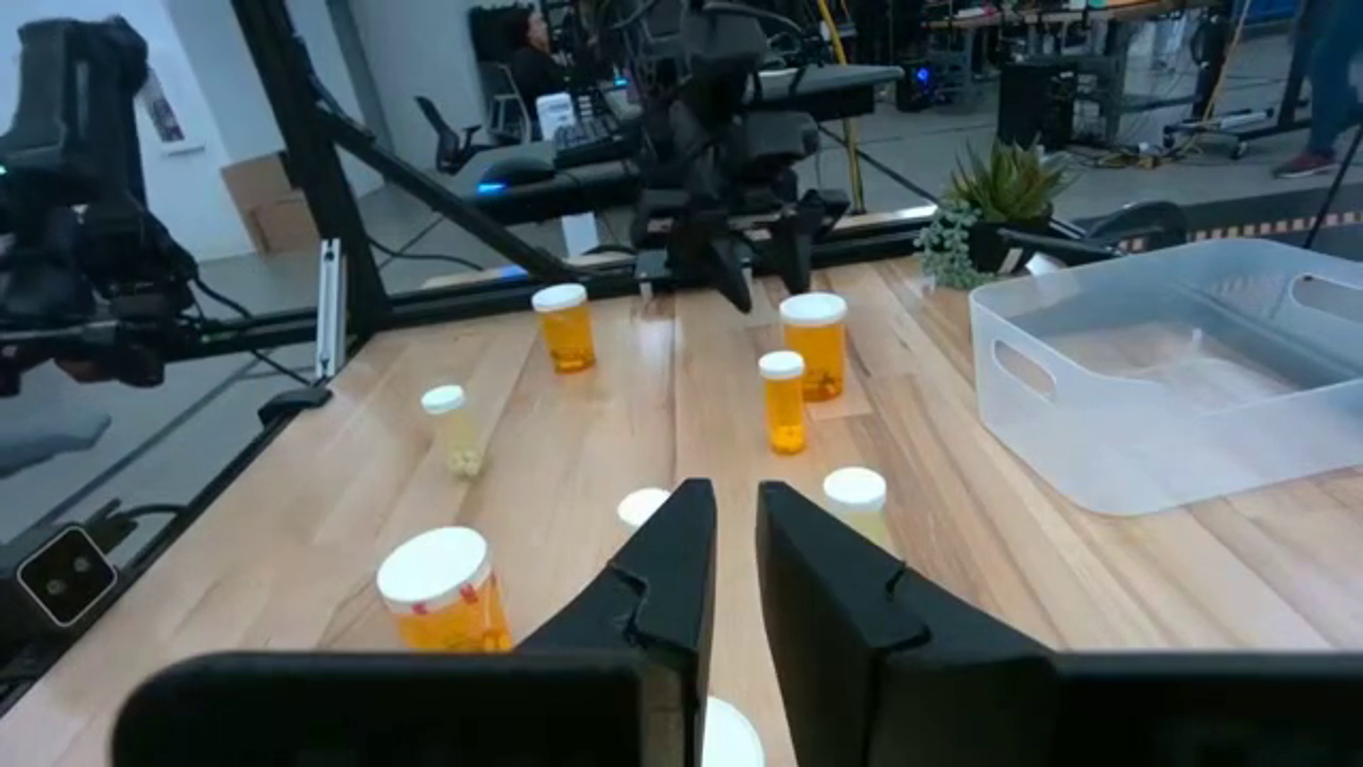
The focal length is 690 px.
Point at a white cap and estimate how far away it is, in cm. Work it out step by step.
Location: (812, 309)
Endpoints: (780, 308), (846, 308)
Apparent span = 846 - 780 = 66 px
True span: about 4.4 cm
Depth = focal length * true span / apparent span = 690 * 4.4 / 66 = 46.0 cm
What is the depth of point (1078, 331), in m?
0.450
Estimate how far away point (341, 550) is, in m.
0.410
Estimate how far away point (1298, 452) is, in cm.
33.6
